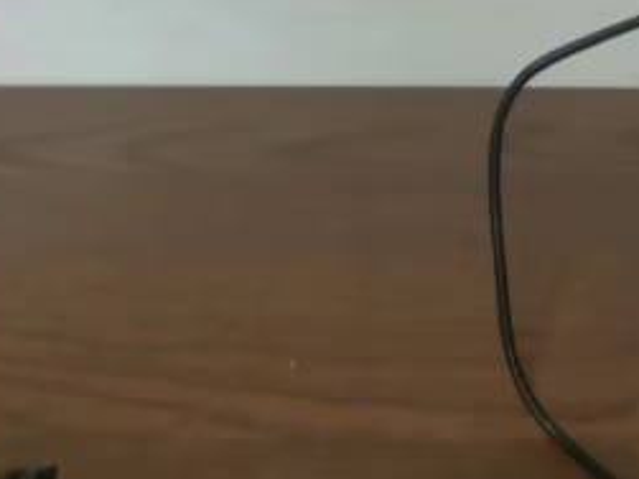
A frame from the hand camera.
Between the point at column 263, row 375 and the point at column 385, row 169, the greater distance from the camera belongs to the point at column 385, row 169.
Of the point at column 16, row 391 and the point at column 1, row 105, the more remote from the camera is the point at column 1, row 105.
The point at column 266, row 368 has a depth from the camera of 36.2 cm.
The point at column 319, row 301 sits 39.8 cm from the camera.
From the viewpoint of this photo, the point at column 207, row 373 is 36.6 cm away.
The Euclidean distance from the point at column 207, row 373 to the point at column 1, row 105 measures 37.3 cm.
